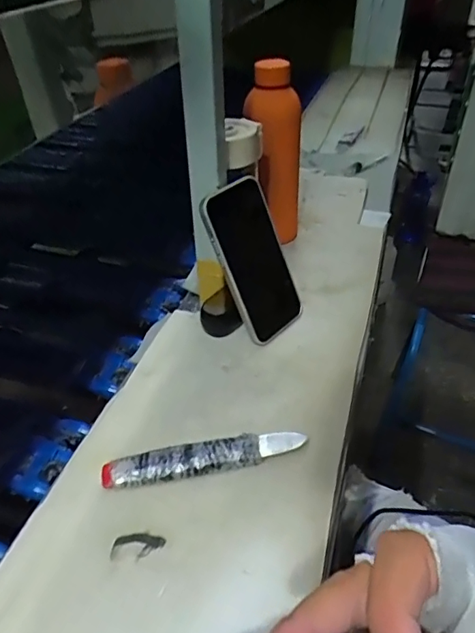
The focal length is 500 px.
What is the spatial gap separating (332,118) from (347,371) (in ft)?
2.937

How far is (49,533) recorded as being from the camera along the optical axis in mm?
368

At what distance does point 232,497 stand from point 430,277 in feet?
2.773

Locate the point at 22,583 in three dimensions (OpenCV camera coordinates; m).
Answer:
(-0.146, 0.182, 0.343)

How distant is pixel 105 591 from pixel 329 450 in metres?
0.202

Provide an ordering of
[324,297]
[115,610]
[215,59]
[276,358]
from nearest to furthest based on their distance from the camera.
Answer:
[115,610]
[215,59]
[276,358]
[324,297]

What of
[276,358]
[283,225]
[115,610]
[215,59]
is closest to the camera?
[115,610]

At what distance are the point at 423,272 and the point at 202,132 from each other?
77.3cm

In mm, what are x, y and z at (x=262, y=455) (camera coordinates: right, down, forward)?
(21, 115, 415)

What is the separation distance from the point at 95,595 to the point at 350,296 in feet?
1.386

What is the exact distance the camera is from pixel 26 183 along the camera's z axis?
915mm

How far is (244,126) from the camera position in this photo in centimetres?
52.9

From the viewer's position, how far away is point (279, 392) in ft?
1.607

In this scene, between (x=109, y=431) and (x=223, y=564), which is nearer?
(x=223, y=564)

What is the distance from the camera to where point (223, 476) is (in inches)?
15.97

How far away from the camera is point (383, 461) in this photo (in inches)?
51.81

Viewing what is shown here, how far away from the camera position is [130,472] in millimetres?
401

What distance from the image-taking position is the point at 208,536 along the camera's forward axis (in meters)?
0.370

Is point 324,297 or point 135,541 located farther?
point 324,297

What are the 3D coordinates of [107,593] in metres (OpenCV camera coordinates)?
(-0.088, 0.187, 0.339)

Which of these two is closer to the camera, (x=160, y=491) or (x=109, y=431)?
(x=160, y=491)

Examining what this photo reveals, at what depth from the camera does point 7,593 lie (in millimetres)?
339

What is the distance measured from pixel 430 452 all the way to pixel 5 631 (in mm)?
1157
